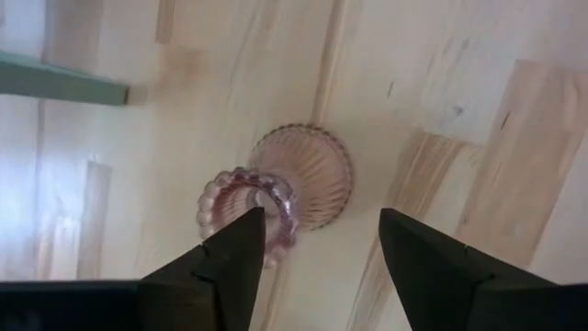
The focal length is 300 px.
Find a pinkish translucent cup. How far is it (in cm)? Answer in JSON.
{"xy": [299, 179], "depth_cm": 21.0}
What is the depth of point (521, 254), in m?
0.197
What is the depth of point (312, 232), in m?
0.221
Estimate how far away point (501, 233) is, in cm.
19.8
